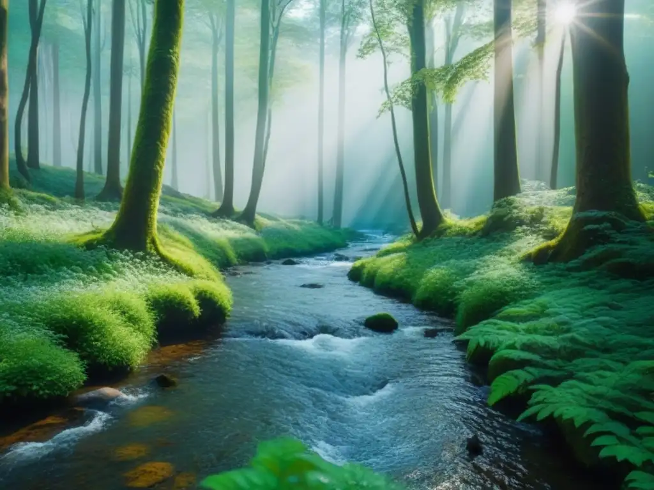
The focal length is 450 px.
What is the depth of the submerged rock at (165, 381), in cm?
588.3
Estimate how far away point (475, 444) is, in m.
4.34
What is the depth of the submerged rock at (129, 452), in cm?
419.1
